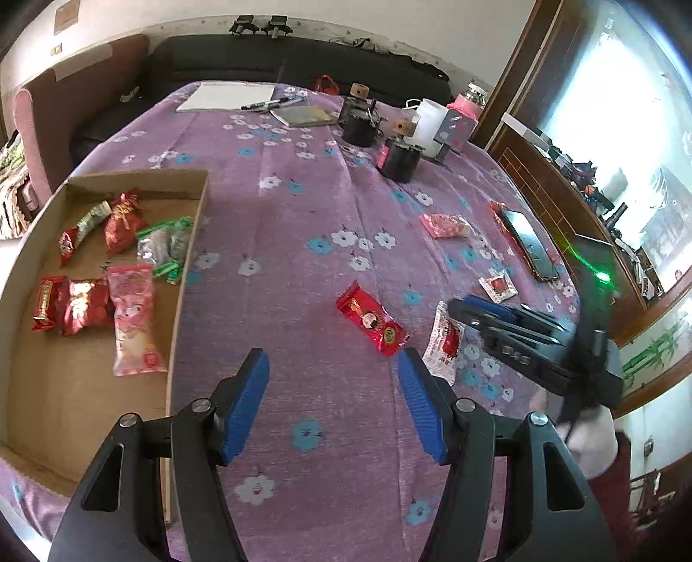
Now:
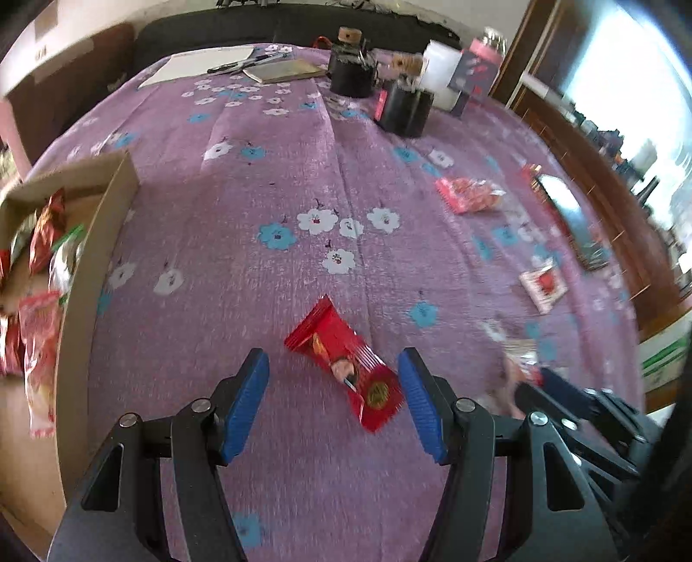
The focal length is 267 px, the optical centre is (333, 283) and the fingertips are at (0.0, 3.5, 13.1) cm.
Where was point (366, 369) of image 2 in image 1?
[382, 320]
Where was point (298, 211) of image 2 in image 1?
[331, 231]
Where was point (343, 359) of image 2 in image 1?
[370, 312]
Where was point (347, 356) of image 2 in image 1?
[372, 311]
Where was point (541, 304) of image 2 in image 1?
[493, 299]
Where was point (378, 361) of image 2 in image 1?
[389, 318]
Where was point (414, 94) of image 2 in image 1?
[408, 150]
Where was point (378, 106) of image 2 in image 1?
[380, 157]
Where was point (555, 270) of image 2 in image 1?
[507, 278]
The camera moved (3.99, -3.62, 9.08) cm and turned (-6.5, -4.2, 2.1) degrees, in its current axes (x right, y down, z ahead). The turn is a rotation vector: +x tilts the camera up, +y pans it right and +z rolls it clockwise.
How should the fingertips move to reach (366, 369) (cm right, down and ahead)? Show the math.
Match in image 1: (382, 320)
Lens distortion: small
With the camera's turn undone = (382, 320) rotated by (6.5, 4.2, -2.1) degrees = (403, 288)
Disparity in y = 288 - 369 = -81 px
Pixels from centre = 288 - 283 = 5 px
Depth = (focal length * move down - pixels from centre * move ahead) / disparity = (267 * (-3.62) - 5 * 9.08) / (-81) = (-966.54 - 45.4) / (-81) = -1011.94 / (-81) = 12.5 cm
Right of the camera ~ 1.6 cm
Down from the camera ~ 4.2 cm
From the fingertips = (right, down, depth) - fingertips = (1.6, 4.2, 12.5) - (0.0, 3.5, 13.1) = (1.6, 0.7, -0.6) cm
Between the fingers? yes
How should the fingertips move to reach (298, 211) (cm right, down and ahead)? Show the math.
Match in image 1: (331, 231)
Lens distortion: small
With the camera's turn undone = (331, 231) rotated by (6.5, 4.2, -2.1) degrees = (348, 198)
Disparity in x = 348 - 298 = 50 px
Pixels from centre = 348 - 333 = 15 px
Depth = (focal length * move right - pixels from centre * move ahead) / disparity = (267 * 3.99 - 15 * 9.08) / 50 = (1065.33 - 136.2) / 50 = 929.13 / 50 = 18.6 cm
Right of the camera ~ -2.5 cm
Down from the camera ~ -5.2 cm
From the fingertips = (right, down, depth) - fingertips = (-2.5, -5.2, 18.6) - (0.0, 3.5, 13.1) = (-2.5, -8.7, 5.5) cm
Between the fingers? no
